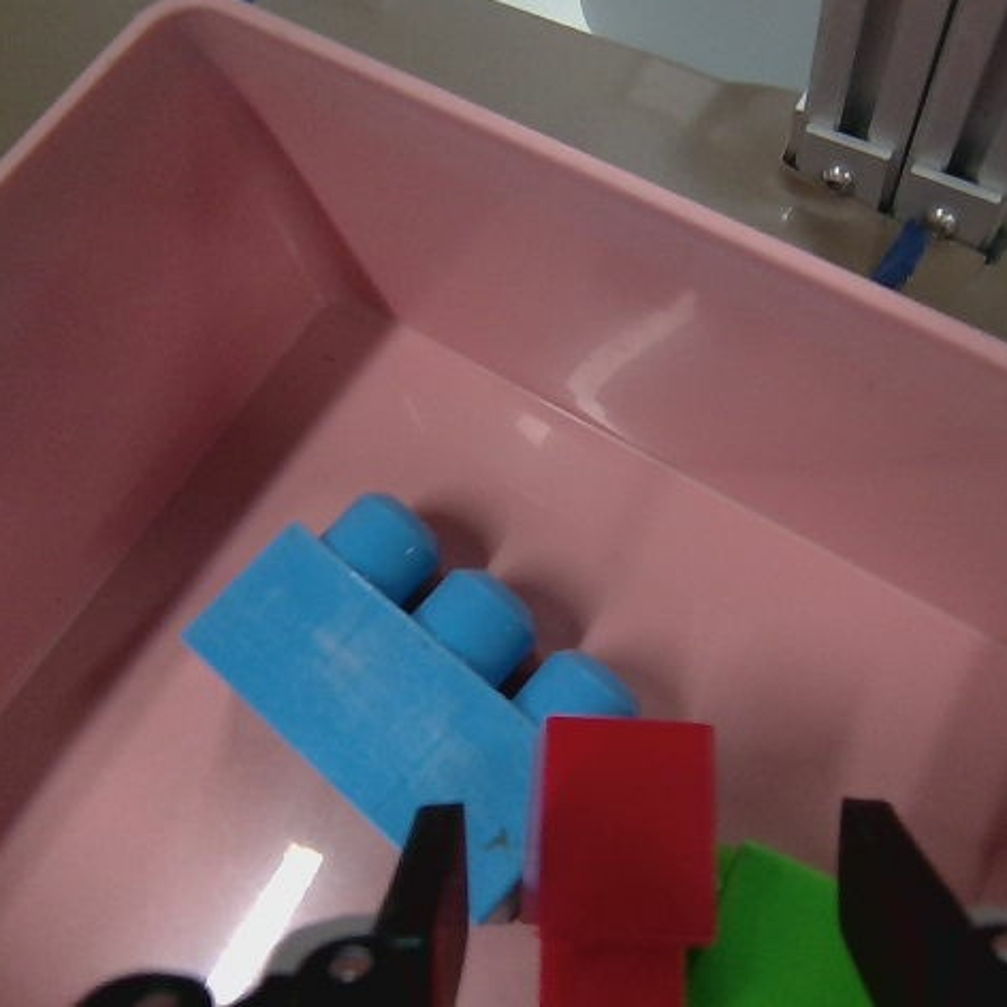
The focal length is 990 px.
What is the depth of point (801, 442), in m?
0.218
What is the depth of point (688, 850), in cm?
15.2
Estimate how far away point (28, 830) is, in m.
0.249
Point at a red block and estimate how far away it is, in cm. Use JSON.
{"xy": [628, 835], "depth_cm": 15.3}
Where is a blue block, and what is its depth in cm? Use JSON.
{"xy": [372, 645], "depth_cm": 22.4}
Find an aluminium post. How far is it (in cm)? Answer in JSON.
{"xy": [926, 88], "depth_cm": 24.6}
